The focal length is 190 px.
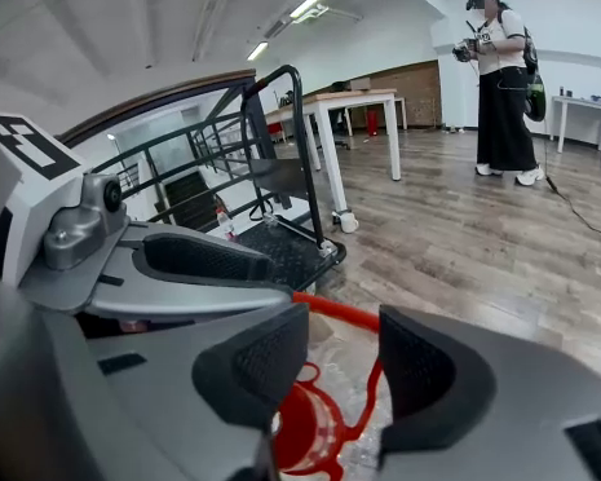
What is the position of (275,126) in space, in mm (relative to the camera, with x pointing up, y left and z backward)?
(3815, 944, -5947)

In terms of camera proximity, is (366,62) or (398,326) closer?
(398,326)

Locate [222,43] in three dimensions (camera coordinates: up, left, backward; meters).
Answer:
(5.522, 2.569, -3.919)

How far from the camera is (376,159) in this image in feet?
6.978

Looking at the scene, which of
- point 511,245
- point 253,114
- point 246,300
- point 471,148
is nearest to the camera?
point 246,300

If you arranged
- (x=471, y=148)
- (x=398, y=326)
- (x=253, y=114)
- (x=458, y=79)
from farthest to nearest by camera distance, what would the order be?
(x=458, y=79)
(x=471, y=148)
(x=253, y=114)
(x=398, y=326)

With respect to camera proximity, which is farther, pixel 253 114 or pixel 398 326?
pixel 253 114

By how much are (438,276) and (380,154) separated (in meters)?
2.139

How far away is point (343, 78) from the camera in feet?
13.098

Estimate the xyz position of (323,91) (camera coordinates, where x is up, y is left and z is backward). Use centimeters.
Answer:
(444.0, -55.3, -478.1)

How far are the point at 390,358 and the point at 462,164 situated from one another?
2153 mm

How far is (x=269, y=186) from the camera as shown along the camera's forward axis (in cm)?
83.6

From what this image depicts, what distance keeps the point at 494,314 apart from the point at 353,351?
1.636ft

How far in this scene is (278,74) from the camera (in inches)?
19.57

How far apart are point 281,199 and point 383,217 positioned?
682mm

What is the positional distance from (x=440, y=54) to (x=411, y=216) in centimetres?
366.9

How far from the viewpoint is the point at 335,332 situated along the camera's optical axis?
0.661m

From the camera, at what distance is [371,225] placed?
3.568 ft

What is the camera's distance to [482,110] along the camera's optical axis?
87.9cm

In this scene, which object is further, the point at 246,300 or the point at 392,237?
the point at 392,237

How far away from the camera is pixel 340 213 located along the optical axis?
1.083m

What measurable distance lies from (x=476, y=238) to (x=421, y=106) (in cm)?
392.8

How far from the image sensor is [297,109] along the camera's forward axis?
1.548 feet
